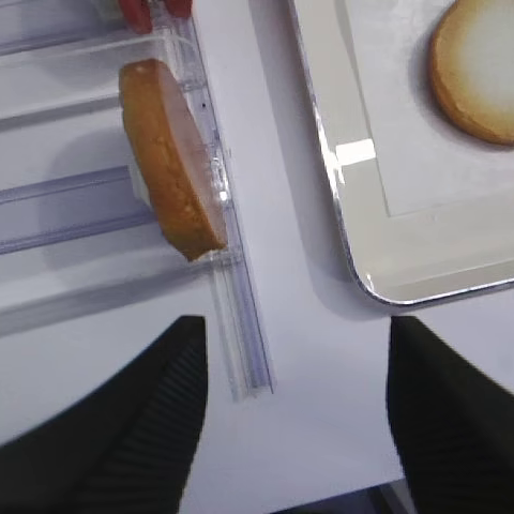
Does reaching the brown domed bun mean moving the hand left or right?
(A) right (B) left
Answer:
(B)
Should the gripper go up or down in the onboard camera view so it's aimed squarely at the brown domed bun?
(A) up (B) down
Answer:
(A)
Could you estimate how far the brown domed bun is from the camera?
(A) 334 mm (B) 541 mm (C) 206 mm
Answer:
(C)
